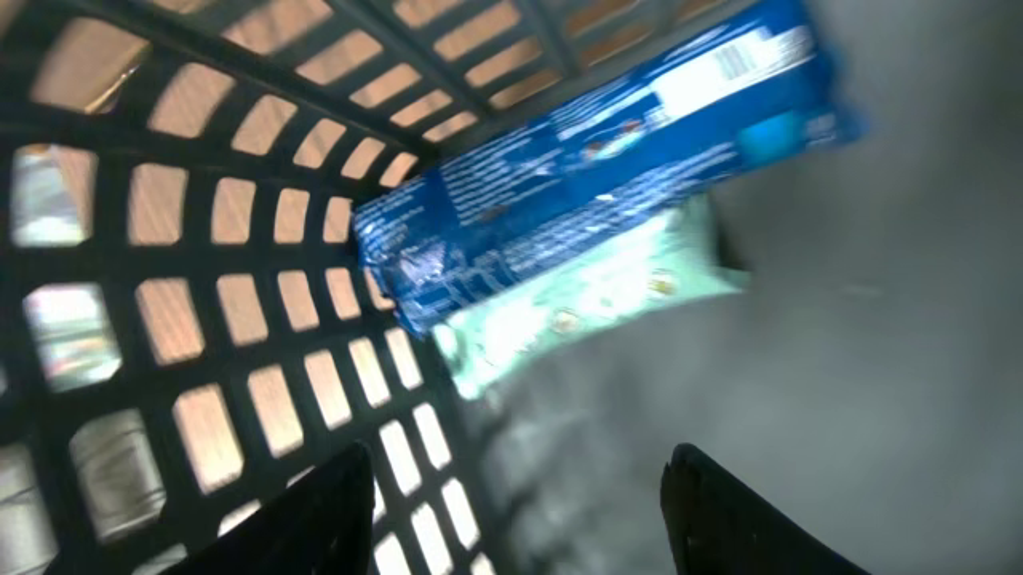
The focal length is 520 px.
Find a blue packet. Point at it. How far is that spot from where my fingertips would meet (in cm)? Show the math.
Where the fingertips would meet: pixel (510, 472), depth ≈ 9.5 cm
Blue packet: pixel (726, 106), depth ≈ 16.8 cm
Forward = object depth − fingertip depth = 16.8 − 9.5 = 7.3 cm
Right of the fingertips ≈ 7.0 cm
Down from the fingertips ≈ -9.3 cm
Distance = √(forward² + right² + down²) = √(7.3² + 7.0² + (-9.3)²) = 13.7 cm
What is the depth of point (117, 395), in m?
0.12
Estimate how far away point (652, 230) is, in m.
0.18
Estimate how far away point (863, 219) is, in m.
0.19
